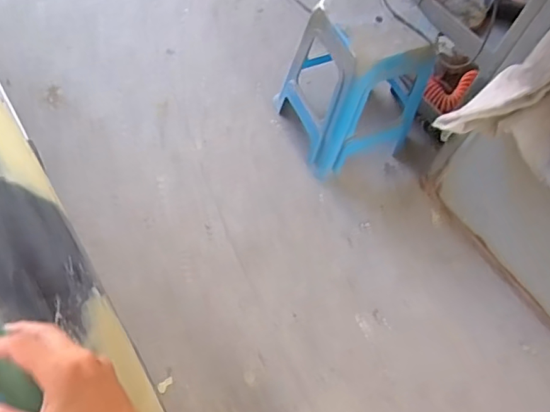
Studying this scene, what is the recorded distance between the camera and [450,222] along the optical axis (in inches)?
62.95

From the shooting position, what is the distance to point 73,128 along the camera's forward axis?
161.0cm

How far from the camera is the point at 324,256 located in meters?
1.54

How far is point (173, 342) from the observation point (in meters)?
1.35

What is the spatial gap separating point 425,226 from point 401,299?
0.27m

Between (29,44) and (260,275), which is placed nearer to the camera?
(260,275)

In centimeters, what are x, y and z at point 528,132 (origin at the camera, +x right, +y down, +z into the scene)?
(56.4, -16.2, 115.4)

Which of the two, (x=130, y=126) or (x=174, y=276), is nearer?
(x=174, y=276)

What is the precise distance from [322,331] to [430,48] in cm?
85.0

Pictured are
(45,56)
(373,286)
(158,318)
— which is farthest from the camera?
(45,56)

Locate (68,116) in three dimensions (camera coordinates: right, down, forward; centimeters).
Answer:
(-68.5, -29.4, 163.7)

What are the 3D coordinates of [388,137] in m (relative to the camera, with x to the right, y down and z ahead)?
(0.372, -0.223, 1.681)

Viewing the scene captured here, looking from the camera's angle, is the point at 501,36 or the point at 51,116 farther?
the point at 51,116

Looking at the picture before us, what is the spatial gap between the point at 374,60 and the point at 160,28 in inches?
36.12

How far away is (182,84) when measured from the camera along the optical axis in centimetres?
180.1

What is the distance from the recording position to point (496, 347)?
1472 mm

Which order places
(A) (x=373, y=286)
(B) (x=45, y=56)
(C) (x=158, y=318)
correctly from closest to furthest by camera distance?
(C) (x=158, y=318) → (A) (x=373, y=286) → (B) (x=45, y=56)

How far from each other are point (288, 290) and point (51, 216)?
93.8 cm

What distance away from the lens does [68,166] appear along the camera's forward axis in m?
1.49

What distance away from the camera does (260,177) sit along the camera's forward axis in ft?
5.39

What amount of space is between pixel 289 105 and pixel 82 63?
751 millimetres

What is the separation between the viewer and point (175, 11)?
194.4 cm

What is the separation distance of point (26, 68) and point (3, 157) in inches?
50.31
